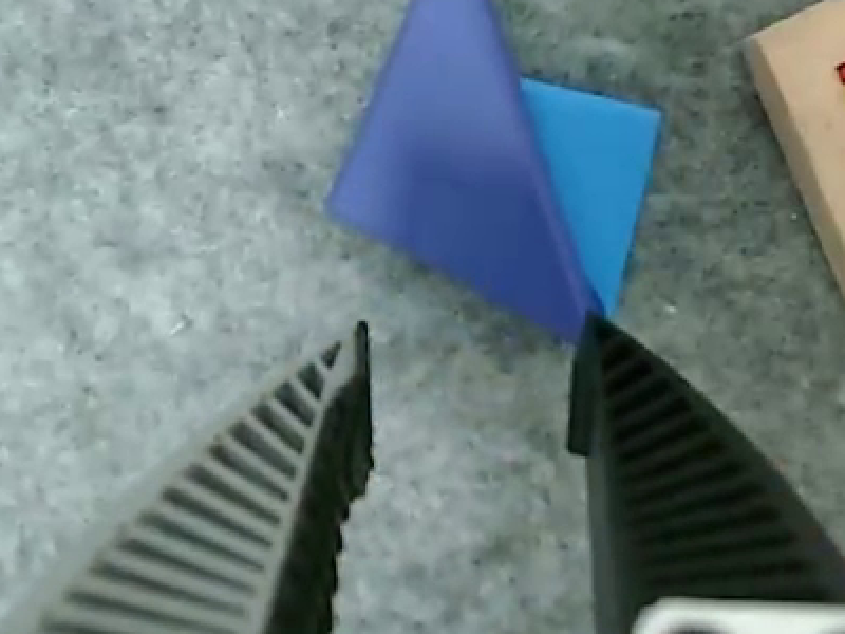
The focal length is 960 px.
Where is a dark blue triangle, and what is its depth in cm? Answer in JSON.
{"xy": [444, 178], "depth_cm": 14.1}
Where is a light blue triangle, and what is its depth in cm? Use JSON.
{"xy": [598, 142], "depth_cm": 14.4}
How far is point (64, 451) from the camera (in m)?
0.154
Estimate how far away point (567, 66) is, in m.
0.157
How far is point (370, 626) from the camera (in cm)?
15.8
